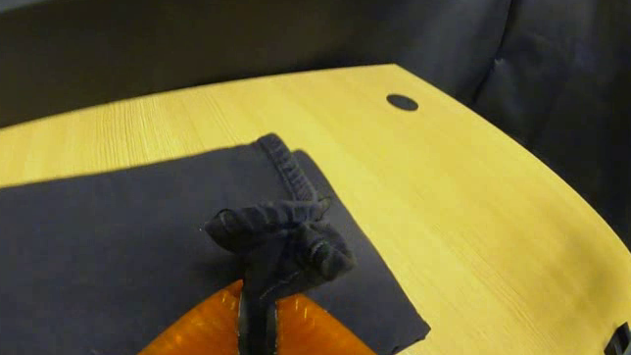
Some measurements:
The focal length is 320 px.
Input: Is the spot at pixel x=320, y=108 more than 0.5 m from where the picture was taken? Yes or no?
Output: no
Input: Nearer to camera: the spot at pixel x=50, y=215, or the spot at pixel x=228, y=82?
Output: the spot at pixel x=50, y=215
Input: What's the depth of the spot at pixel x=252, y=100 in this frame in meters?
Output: 0.384 m
